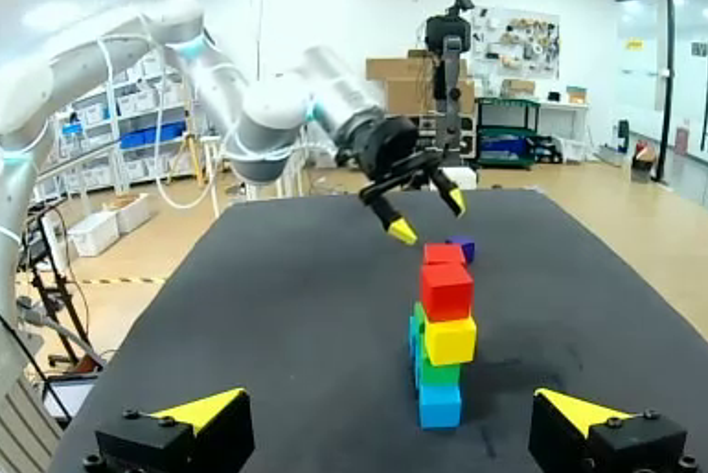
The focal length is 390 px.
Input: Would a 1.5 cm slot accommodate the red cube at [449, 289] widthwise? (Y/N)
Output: N
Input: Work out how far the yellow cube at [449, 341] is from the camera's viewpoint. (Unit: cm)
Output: 26.2 cm
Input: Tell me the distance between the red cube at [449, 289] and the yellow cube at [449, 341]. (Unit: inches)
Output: 1.4 in
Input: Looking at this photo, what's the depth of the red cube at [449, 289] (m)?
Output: 0.256 m
